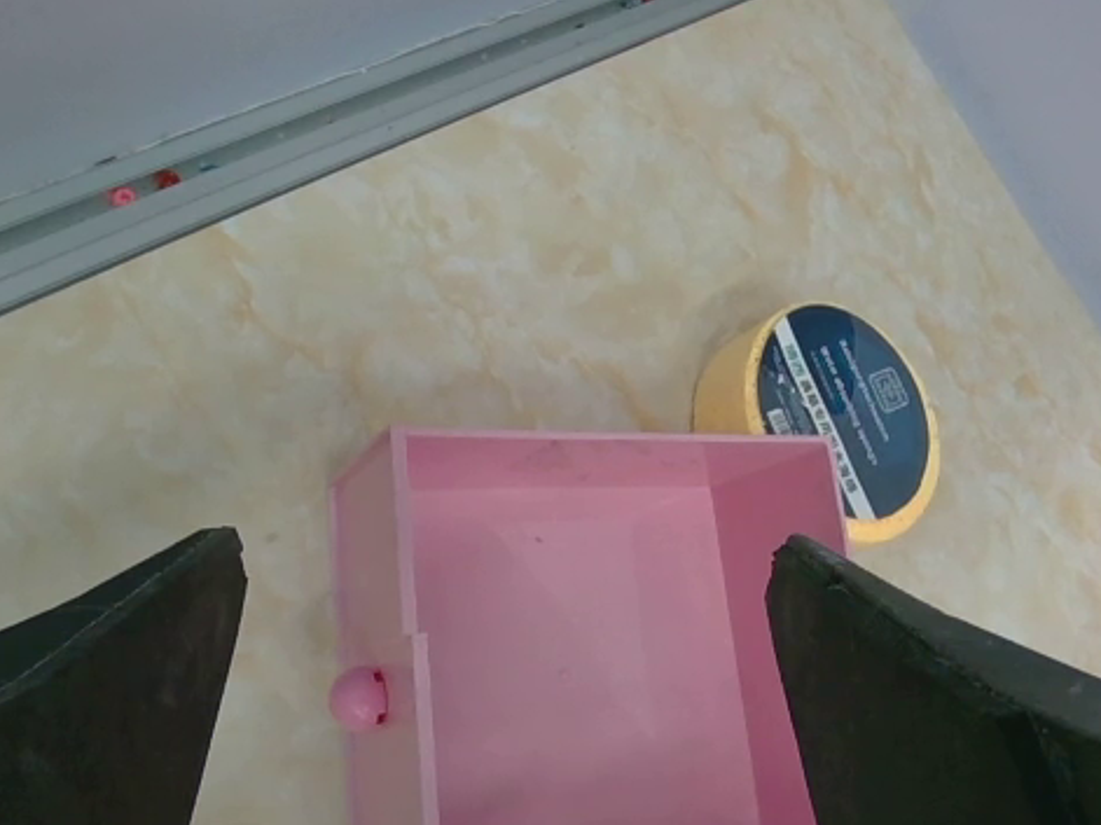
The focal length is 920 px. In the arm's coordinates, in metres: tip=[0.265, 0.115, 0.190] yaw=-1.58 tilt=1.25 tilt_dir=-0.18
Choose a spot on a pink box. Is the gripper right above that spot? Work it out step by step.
Pink box: pixel (578, 779)
Going straight down, the gripper lands at: (265, 656)
Error right in the picture ≈ 0.114 m
Error up in the picture ≈ -0.038 m
Picture right, in the arm's axes = (cos(yaw), sin(yaw)) = (cos(-1.58), sin(-1.58)) = (-0.009, -1.000)
Picture up, in the arm's axes = (-sin(yaw), cos(yaw)) = (1.000, -0.009)
Move = error right * picture right + error up * picture up = 0.114 * (-0.009, -1.000) + (-0.038) * (1.000, -0.009) = (-0.039, -0.114) m
New position = tip + move = (0.265, 0.115) + (-0.039, -0.114) = (0.226, 0.001) m
Length of the move = sqrt((-0.039)^2 + (-0.114)^2) = 0.120 m
Lined up (within 0.02 m)? 0.120 >= 0.02, so no
